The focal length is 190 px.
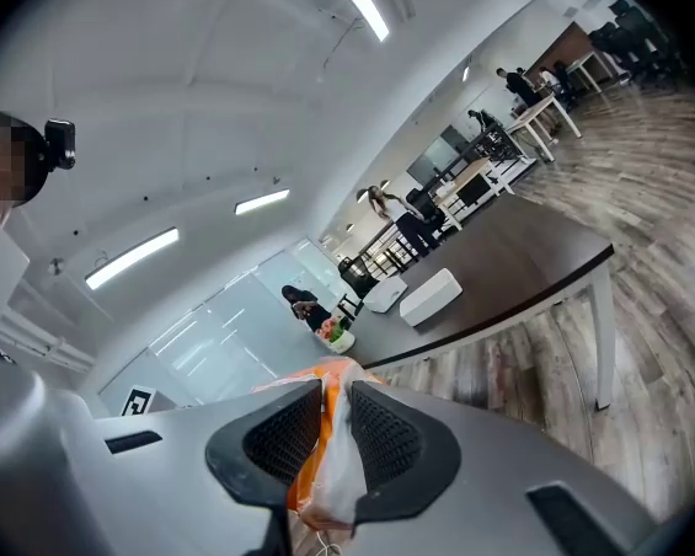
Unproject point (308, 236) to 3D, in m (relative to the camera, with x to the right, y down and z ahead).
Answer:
(-0.999, -1.062, 4.644)

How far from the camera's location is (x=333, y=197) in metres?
4.102

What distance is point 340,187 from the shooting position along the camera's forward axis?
12.880ft

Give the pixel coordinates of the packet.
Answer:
(325, 465)

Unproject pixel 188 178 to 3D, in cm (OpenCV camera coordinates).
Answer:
(-227.1, -148.6, 201.1)

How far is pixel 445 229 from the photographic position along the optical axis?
329.7cm

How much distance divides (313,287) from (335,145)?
9.997ft

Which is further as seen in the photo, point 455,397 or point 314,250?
point 314,250

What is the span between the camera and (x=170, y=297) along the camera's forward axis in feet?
7.314

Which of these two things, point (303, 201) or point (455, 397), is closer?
point (455, 397)

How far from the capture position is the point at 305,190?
4264 mm

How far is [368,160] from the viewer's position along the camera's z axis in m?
3.400

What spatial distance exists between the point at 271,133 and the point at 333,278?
10.516ft

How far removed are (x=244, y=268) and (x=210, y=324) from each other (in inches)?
47.53

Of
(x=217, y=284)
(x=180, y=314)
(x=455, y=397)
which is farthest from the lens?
(x=217, y=284)

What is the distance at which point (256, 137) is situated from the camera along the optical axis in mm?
2499

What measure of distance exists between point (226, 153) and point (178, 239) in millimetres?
1580

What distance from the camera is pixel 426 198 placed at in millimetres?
3154
